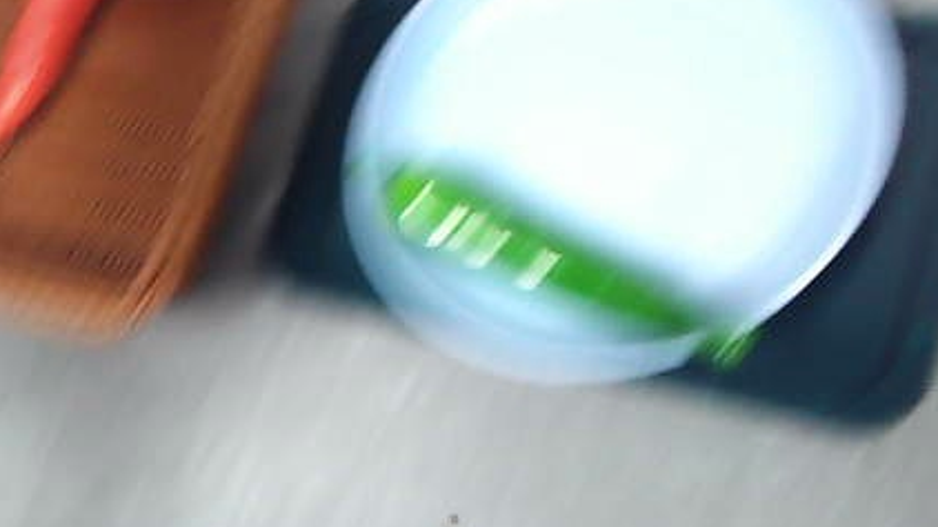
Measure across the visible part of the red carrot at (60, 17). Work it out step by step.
Physical span ≈ 3.1 cm
Edges: (24, 6), (85, 25)
Apparent span = sqrt((85 - 24)^2 + (25 - 6)^2) = 64 px
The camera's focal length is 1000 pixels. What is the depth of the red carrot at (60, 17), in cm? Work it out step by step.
Depth = focal length * physical span / apparent span = 1000 * 3.1 / 64 = 48.4 cm
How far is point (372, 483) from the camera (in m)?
0.412
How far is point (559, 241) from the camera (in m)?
0.381
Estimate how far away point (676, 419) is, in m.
0.371
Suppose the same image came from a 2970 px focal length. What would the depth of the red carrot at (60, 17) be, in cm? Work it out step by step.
Depth = focal length * physical span / apparent span = 2970 * 3.1 / 64 = 143.9 cm
